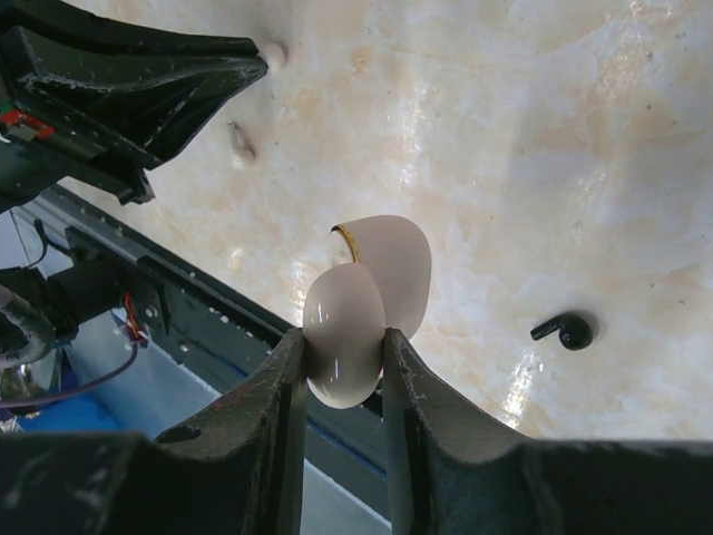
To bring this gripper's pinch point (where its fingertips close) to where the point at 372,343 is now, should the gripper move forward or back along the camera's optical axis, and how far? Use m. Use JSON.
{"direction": "back", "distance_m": 0.018}

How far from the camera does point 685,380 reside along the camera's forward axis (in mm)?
213

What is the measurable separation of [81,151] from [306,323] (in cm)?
15.6

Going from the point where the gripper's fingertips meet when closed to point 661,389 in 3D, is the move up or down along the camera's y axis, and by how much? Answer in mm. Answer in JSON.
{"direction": "down", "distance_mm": 36}

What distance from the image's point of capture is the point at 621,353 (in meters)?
0.227

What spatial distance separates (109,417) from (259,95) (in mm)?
771

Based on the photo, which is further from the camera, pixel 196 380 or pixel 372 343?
pixel 196 380

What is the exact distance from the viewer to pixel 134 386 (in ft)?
2.331

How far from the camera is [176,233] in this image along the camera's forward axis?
0.449 meters

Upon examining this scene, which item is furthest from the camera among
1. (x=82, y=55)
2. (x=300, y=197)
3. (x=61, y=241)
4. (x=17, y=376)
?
(x=17, y=376)

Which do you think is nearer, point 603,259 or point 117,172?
point 603,259

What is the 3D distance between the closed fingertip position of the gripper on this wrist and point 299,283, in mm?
218

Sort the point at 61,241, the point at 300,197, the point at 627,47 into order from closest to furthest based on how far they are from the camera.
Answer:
the point at 627,47
the point at 300,197
the point at 61,241

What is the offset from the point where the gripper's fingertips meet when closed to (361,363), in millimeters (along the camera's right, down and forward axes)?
(4, 5, -18)

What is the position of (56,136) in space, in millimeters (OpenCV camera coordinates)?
(-127, -55, 203)

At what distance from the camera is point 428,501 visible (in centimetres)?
6.4

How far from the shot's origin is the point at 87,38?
0.207 meters

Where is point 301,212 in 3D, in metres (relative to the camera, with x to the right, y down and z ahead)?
(-0.037, -0.037, 0.327)

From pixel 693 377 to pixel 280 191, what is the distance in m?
0.257

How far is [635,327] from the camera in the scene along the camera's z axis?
0.218 m

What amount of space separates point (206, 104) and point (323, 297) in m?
0.185

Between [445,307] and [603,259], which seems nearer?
[603,259]

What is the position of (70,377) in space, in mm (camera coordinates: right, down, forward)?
(-538, 206, 902)

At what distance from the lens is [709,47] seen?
16.2 centimetres

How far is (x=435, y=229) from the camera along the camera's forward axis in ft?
0.866

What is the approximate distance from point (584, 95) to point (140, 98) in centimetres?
20.3

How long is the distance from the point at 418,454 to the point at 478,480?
31 mm
